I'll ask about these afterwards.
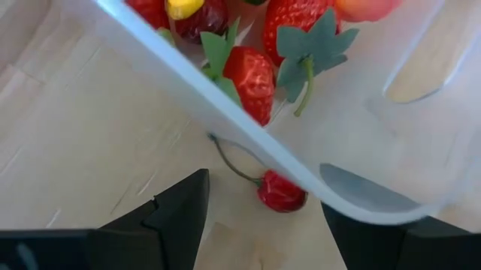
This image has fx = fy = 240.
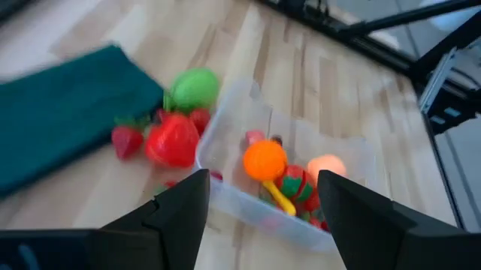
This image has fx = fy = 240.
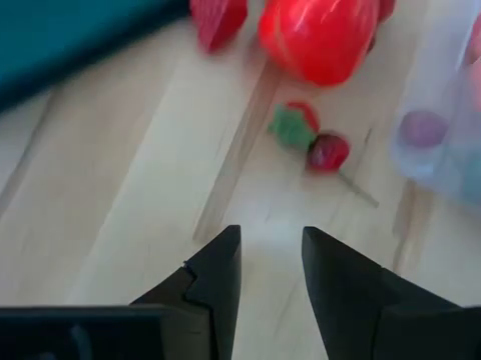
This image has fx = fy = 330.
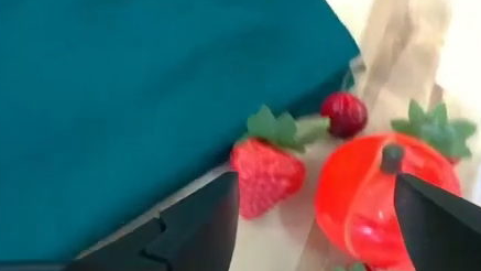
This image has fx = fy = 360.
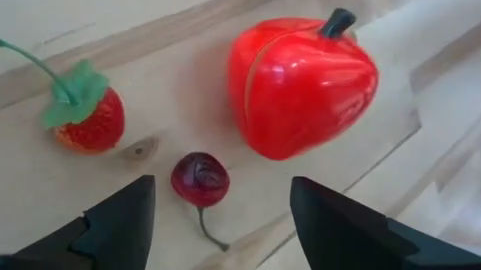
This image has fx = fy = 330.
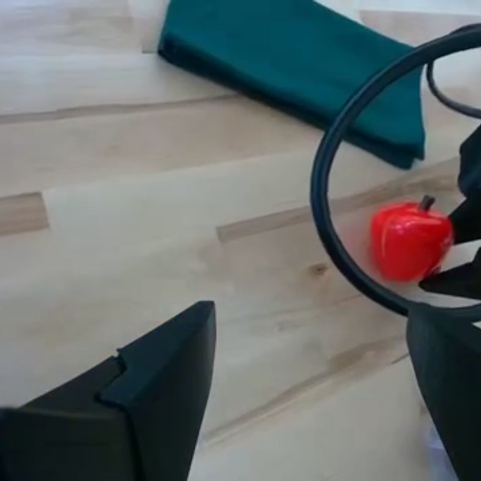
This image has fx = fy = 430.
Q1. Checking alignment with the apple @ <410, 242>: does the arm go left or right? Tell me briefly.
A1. Right, judging by the image.

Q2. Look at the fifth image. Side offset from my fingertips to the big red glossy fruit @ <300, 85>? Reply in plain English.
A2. For the big red glossy fruit @ <300, 85>: 0.027 m to the right.

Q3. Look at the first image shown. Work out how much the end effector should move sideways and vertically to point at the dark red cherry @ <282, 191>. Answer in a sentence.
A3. You'd go 0.007 m to the right and 0.004 m down.

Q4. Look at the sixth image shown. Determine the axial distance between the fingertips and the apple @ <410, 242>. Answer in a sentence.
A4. The apple @ <410, 242> is 0.186 m ahead.

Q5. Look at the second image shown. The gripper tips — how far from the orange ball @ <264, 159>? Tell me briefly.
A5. Approximately 0.171 m.

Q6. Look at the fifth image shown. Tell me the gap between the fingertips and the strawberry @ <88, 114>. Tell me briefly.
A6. 0.053 m from the fingertips.

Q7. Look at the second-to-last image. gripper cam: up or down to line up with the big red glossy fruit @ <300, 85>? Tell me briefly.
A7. Up, as the camera sees it.

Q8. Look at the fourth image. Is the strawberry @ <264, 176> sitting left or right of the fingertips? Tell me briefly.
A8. Looks like left.

